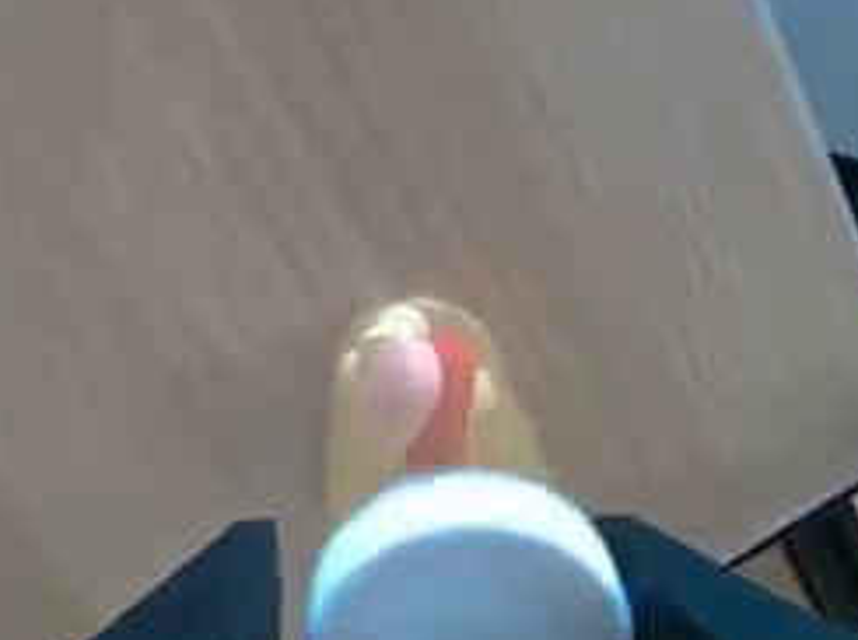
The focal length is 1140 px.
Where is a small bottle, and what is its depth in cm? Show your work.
Pixel: (467, 599)
Edge pixels: (309, 626), (555, 494)
Span in the image = sqrt((555 - 309)^2 + (626 - 494)^2) = 279 px
True span ≈ 2.2 cm
Depth = focal length * true span / span in the image = 1140 * 2.2 / 279 = 9.0 cm
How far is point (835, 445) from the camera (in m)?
0.16
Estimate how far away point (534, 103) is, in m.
0.14
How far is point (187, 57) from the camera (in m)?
0.13
